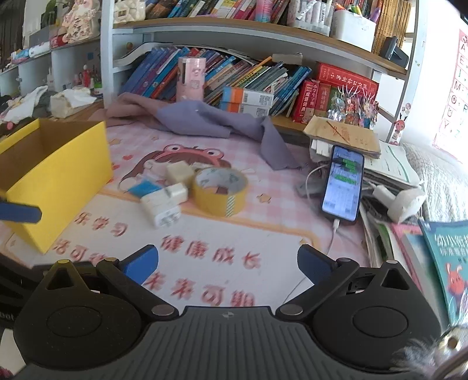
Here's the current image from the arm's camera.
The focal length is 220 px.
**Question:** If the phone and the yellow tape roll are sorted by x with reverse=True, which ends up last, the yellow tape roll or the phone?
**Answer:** The yellow tape roll

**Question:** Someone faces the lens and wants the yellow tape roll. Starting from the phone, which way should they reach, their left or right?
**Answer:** Right

